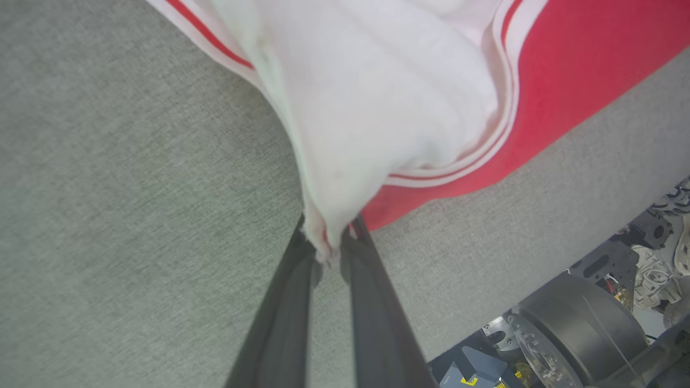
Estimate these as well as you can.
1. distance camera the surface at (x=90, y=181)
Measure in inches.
Its depth is about 4 inches.
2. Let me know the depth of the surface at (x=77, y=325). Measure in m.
0.12 meters, roughly.
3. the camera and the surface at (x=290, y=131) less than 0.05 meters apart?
No.
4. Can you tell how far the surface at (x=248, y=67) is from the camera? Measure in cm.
10 centimeters, roughly.
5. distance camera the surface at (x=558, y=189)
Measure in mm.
It's 148 millimeters away.
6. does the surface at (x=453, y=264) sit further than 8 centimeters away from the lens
Yes.
